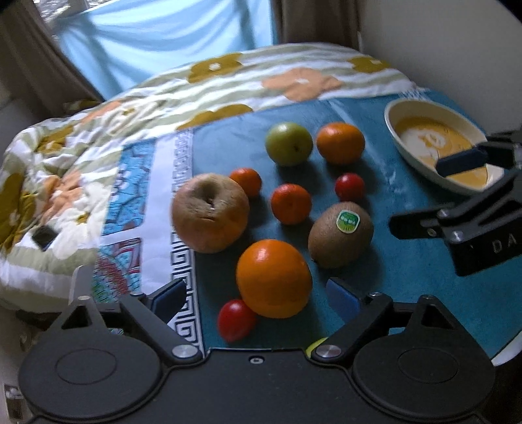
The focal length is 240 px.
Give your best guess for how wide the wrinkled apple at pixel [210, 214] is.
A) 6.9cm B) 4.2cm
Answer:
A) 6.9cm
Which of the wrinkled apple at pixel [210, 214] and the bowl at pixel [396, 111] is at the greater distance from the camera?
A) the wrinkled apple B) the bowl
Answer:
B) the bowl
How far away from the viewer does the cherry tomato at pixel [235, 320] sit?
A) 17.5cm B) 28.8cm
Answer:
A) 17.5cm
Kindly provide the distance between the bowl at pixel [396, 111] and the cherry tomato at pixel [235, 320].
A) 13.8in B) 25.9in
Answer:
A) 13.8in
